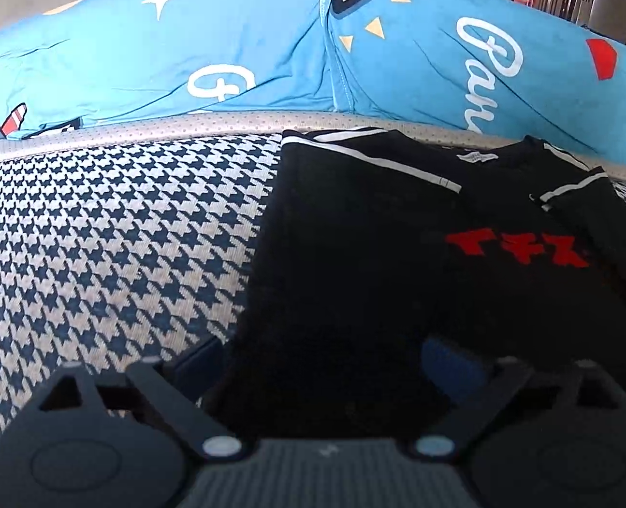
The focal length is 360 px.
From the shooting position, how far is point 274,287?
21.1 cm

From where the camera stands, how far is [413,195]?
265 mm

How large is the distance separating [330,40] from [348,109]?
7.7 cm

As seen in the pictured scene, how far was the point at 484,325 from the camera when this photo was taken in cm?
19.6

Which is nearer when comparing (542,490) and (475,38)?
(542,490)

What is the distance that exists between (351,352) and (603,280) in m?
0.213

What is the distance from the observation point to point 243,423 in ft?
0.526

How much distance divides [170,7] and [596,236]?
1.590 ft

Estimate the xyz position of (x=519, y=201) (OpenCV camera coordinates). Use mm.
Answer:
(177, -46, 271)

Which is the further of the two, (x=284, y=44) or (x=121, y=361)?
(x=284, y=44)

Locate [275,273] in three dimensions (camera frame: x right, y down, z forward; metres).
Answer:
(-0.022, 0.012, 0.217)

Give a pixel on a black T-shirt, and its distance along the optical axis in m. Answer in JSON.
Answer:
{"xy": [368, 237], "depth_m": 0.238}

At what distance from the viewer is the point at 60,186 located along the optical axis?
0.974 ft

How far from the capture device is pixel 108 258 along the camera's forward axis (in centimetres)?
23.8

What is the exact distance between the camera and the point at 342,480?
52 mm

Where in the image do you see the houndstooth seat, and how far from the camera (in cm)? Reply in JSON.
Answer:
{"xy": [78, 261], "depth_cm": 23.6}

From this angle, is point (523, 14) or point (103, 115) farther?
point (103, 115)

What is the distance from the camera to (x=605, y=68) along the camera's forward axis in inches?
11.77

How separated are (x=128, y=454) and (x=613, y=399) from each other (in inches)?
4.45
